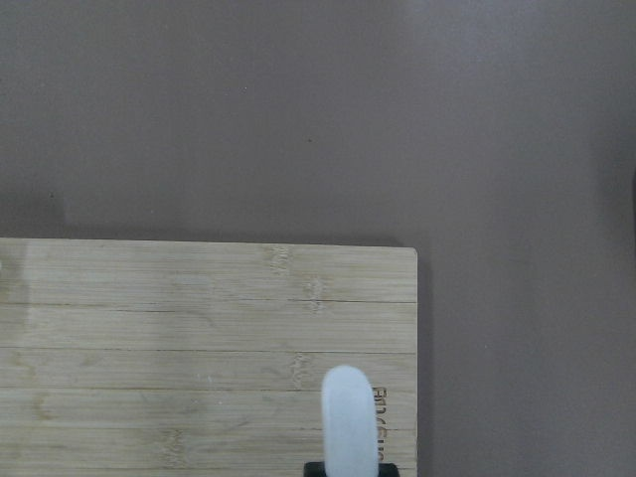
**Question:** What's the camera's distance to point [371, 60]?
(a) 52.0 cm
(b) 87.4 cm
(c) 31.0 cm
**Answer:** (c) 31.0 cm

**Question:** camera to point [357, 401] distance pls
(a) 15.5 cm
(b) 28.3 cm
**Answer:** (a) 15.5 cm

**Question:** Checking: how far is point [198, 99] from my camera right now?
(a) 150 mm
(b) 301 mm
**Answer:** (b) 301 mm

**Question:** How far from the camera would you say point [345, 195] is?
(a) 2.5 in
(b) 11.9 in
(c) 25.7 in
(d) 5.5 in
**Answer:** (b) 11.9 in

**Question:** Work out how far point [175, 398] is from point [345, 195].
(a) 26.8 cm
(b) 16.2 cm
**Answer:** (b) 16.2 cm

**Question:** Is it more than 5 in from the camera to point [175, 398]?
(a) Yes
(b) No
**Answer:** (a) Yes

